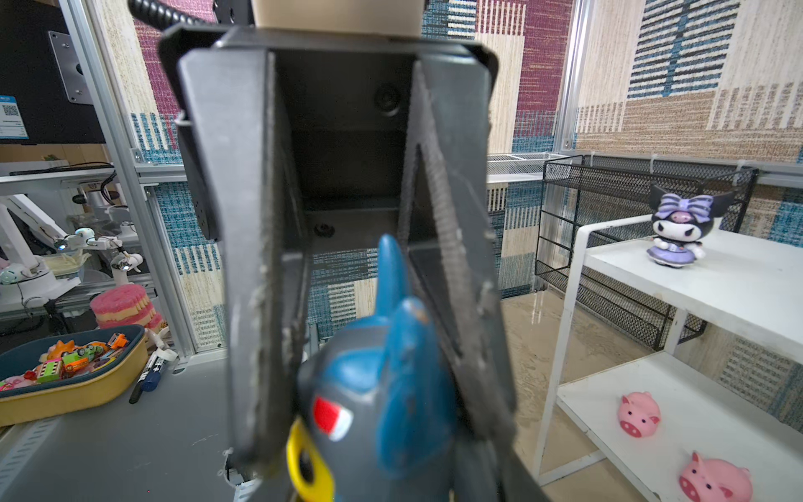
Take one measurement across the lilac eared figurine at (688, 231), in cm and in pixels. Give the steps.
Actual span ≈ 5.3 cm
Edges: (685, 265), (691, 198)
Span in pixels = √((691 − 685)² + (265 − 198)²) = 67 px
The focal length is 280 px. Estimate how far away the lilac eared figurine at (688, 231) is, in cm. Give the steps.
Distance from the camera = focal length × actual span ÷ span in pixels = 280 × 5.3 ÷ 67 = 22.1 cm
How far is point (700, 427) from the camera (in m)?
0.297
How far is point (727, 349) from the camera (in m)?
0.538
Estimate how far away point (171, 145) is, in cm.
55.6
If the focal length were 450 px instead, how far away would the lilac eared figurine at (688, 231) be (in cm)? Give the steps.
Distance from the camera = focal length × actual span ÷ span in pixels = 450 × 5.3 ÷ 67 = 35.6 cm
